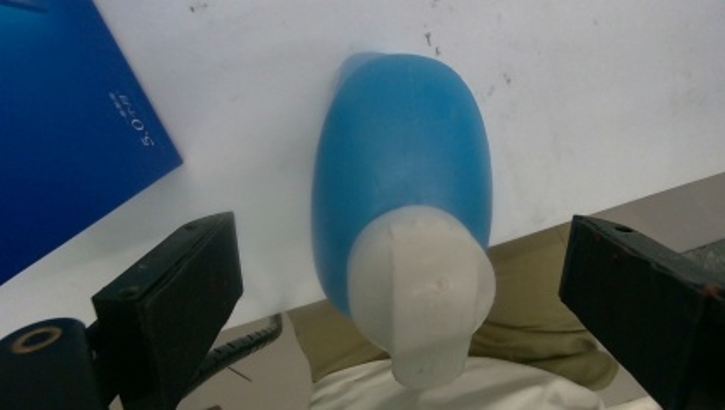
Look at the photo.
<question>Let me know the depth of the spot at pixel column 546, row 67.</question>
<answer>Approx. 27.9 centimeters.</answer>
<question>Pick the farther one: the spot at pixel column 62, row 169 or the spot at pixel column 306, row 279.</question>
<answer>The spot at pixel column 306, row 279.</answer>
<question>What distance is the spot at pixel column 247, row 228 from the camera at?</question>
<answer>Approx. 29.8 centimeters.</answer>
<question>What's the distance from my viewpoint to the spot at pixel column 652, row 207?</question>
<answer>Approx. 101.5 centimeters.</answer>
